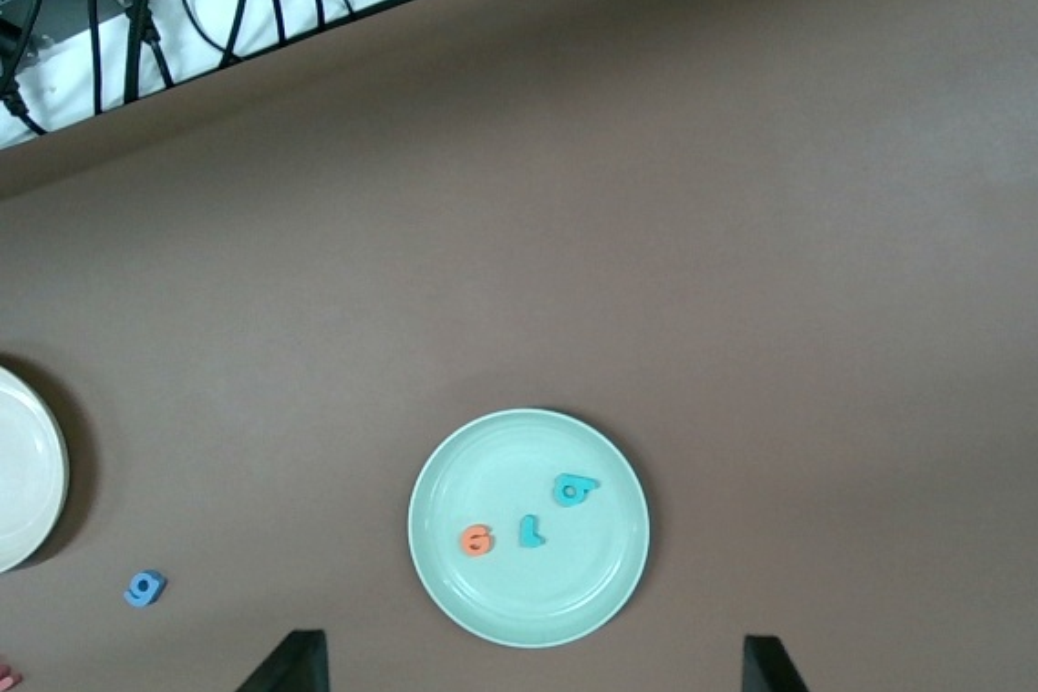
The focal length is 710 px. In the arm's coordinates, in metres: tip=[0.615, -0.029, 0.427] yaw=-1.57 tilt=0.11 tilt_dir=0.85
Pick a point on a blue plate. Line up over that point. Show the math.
Blue plate: pixel (533, 477)
Going straight down, the gripper lands at: (614, 446)
Error right in the picture: about -0.069 m
Error up in the picture: about -0.028 m
Picture right, in the arm's axes = (cos(yaw), sin(yaw)) = (cos(-1.57), sin(-1.57)) = (0.001, -1.000)
Picture up, in the arm's axes = (-sin(yaw), cos(yaw)) = (1.000, 0.001)
Move = error right * picture right + error up * picture up = -0.069 * (0.001, -1.000) + (-0.028) * (1.000, 0.001) = (-0.028, 0.069) m
New position = tip + move = (0.615, -0.029) + (-0.028, 0.069) = (0.587, 0.040) m
Distance to move = sqrt((-0.028)^2 + 0.069^2) = 0.074 m
Lined up before moving (within 0.02 m)? 0.074 >= 0.02, so no
